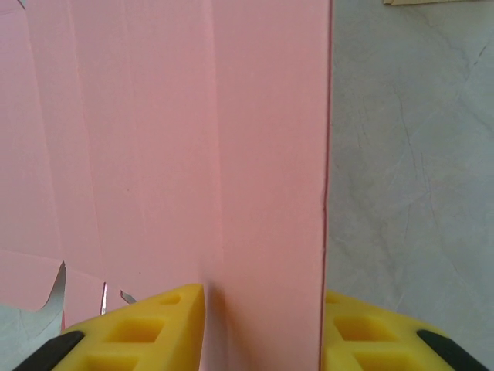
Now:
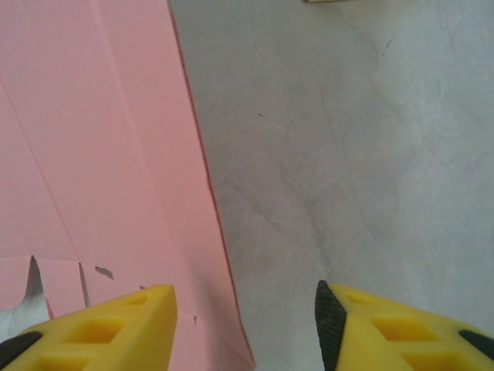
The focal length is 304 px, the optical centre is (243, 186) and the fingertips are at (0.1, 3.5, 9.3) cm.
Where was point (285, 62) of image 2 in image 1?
[361, 69]
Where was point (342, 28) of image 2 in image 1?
[427, 33]
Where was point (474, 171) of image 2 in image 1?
out of view
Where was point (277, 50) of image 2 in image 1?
[352, 56]
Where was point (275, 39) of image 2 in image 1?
[350, 44]
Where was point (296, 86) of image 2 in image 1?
[372, 96]
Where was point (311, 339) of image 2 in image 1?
out of view
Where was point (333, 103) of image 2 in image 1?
[413, 115]
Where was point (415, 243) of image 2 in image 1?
out of view
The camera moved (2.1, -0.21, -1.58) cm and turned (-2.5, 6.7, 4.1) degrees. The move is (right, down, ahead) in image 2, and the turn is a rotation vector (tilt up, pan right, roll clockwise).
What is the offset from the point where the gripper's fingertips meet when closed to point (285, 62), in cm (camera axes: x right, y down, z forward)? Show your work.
Match in image 1: (361, 69)
Lens distortion: small
Corrected for the turn = (361, 69) rotated by (2.5, -6.7, -4.1) degrees = (315, 51)
Parallax in x = 315 - 285 = 30 px
Pixels from centre = 315 - 243 = 72 px
Depth = (focal length · move right - pixels from centre · move ahead) / parallax = (304 · 2.1 - 72 · (-1.58)) / 30 = (638.4 - (-113.76)) / 30 = 752.16 / 30 = 25.1 cm
Right of the camera = (x - centre x) · depth / focal length = (285 - 243) · 25.1 / 304 = 3.5 cm
Down from the camera = (y - centre y) · depth / focal length = (62 - 186) · 25.1 / 304 = -10.2 cm
From the fingertips = (right, down, depth) - fingertips = (3.5, -10.2, 25.1) - (0.1, 3.5, 9.3) = (3.4, -13.7, 15.8) cm
Would closing now pinch that exact spot? no
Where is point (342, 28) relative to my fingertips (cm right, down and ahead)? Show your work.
Match in image 1: (427, 33)
Lens distortion: small
Corrected for the turn = (427, 33) rotated by (2.5, -6.7, -4.1) degrees = (374, 14)
Parallax in x = 374 - 342 = 32 px
Pixels from centre = 374 - 243 = 131 px
Depth = (focal length · move right - pixels from centre · move ahead) / parallax = (304 · 2.1 - 131 · (-1.58)) / 32 = (638.4 - (-206.98)) / 32 = 845.38 / 32 = 26.4 cm
Right of the camera ≈ 8.7 cm
Down from the camera ≈ -13.9 cm
From the fingertips = (right, down, depth) - fingertips = (8.7, -13.9, 26.4) - (0.1, 3.5, 9.3) = (8.6, -17.4, 17.1) cm
Would closing now pinch that exact spot? no
